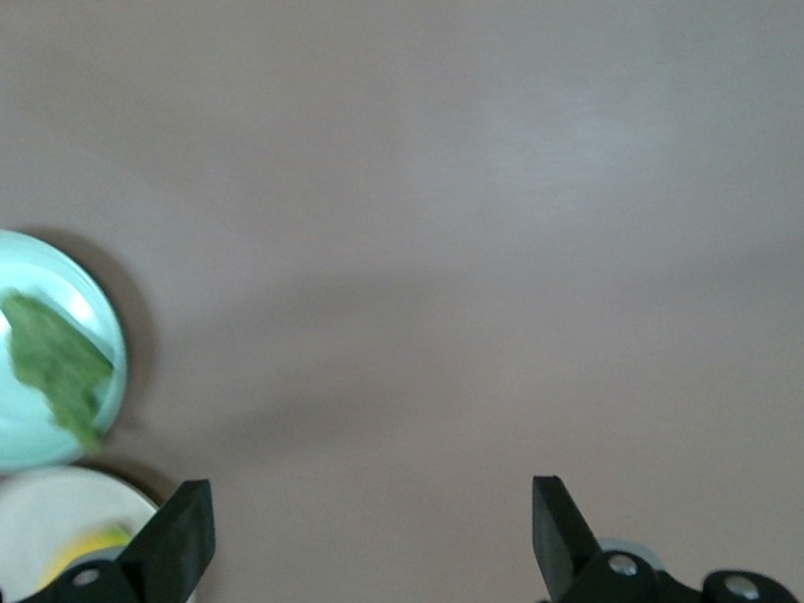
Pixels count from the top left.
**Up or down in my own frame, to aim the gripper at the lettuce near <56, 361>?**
Down.

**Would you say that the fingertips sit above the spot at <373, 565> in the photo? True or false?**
True.

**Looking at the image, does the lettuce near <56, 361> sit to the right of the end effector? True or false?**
False.

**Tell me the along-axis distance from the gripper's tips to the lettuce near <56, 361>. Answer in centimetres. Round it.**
~29 centimetres.

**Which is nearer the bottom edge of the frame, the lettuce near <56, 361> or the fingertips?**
The fingertips.

